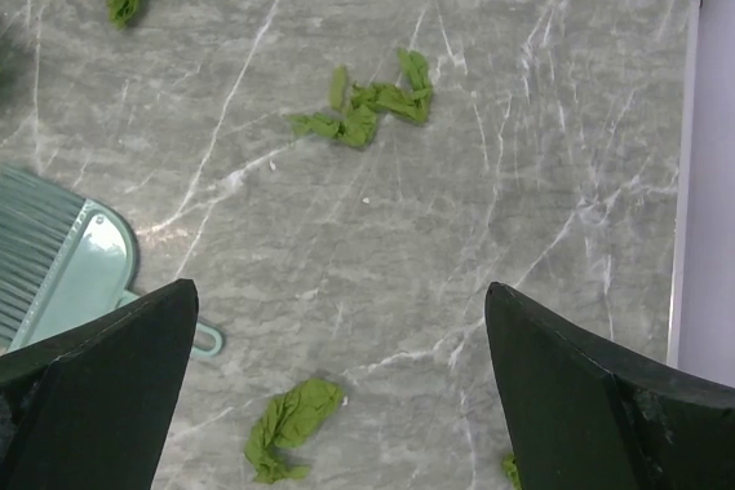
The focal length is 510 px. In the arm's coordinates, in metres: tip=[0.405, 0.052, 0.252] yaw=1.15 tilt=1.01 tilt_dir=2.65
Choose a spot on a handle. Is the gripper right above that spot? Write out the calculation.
Handle: pixel (206, 330)
Spot straight below the gripper: (320, 297)
Gap right in the image ≈ -0.082 m
Gap up in the image ≈ -0.024 m
Image right, in the arm's axes = (cos(yaw), sin(yaw)) = (cos(1.15), sin(1.15)) = (0.408, 0.913)
Image up, in the arm's axes = (-sin(yaw), cos(yaw)) = (-0.913, 0.408)
Move = gap right * image right + gap up * image up = -0.082 * (0.408, 0.913) + (-0.024) * (-0.913, 0.408) = (-0.012, -0.085) m
Goal = tip + move = (0.405, 0.052) + (-0.012, -0.085) = (0.393, -0.033) m
Distance to move = sqrt((-0.012)^2 + (-0.085)^2) = 0.086 m
Lined up (within 0.02 m)? 0.086 >= 0.02, so no
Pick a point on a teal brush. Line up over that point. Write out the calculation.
Teal brush: pixel (44, 263)
Spot straight below the gripper: (320, 297)
Gap right in the image ≈ -0.200 m
Gap up in the image ≈ 0.024 m
Image right, in the arm's axes = (cos(yaw), sin(yaw)) = (cos(1.15), sin(1.15)) = (0.408, 0.913)
Image up, in the arm's axes = (-sin(yaw), cos(yaw)) = (-0.913, 0.408)
Move = gap right * image right + gap up * image up = -0.200 * (0.408, 0.913) + 0.024 * (-0.913, 0.408) = (-0.104, -0.173) m
Goal = tip + move = (0.405, 0.052) + (-0.104, -0.173) = (0.301, -0.121) m
Distance to move = sqrt((-0.104)^2 + (-0.173)^2) = 0.202 m
Lined up before moving (within 0.02 m)? 0.202 >= 0.02, so no
